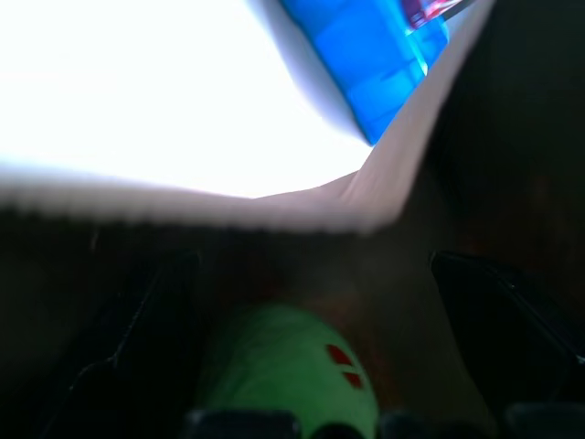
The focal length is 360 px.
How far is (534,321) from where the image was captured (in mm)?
65

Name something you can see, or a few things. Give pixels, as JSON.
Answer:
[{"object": "light green plush toy", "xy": [284, 368]}]

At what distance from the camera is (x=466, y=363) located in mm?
84

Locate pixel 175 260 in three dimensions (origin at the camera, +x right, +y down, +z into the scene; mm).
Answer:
(-26, 9, 84)

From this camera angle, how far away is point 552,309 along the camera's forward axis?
65 mm

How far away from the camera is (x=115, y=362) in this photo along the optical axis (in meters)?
0.057

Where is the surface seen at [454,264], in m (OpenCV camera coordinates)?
(0.042, 0.012, 0.091)

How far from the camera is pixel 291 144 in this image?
0.253 meters

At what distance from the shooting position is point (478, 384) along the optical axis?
7.9cm

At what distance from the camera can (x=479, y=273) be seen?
0.081 metres

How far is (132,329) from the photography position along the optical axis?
62mm

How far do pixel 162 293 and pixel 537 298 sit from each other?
73 mm
